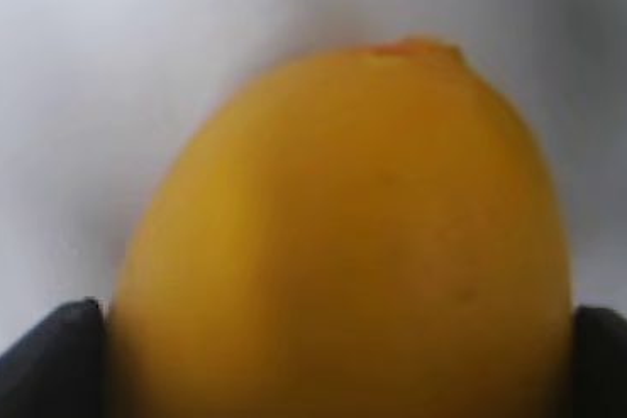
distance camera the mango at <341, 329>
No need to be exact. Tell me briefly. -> The mango at <341, 329> sits 4 in from the camera.
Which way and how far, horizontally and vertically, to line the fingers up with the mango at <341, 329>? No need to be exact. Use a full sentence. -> For the TCP to aim directly at the mango at <341, 329>, the required in-plane correction is 0 in right and 1 in up.
